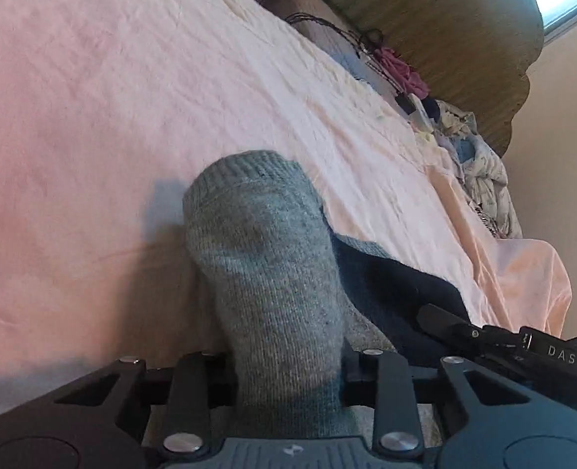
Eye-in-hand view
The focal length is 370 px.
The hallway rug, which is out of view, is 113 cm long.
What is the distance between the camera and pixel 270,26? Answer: 0.455 m
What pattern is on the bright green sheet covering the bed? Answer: The sheet on the bed is not bright green; it is a pale pink or peach colour and looks plain.
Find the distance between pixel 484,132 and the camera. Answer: 1.807 m
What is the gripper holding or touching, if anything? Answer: The gripper has a grey knitted piece of fabric, which looks like a sock or similar garment, between its jaws.
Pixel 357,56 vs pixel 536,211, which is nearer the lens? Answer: pixel 357,56
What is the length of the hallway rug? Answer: 113 cm
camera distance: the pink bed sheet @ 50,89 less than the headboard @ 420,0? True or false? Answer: true
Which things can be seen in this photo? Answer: Grey and dark fabric, pink sheet, wooden headboard, piled clothes, cable, black gripper
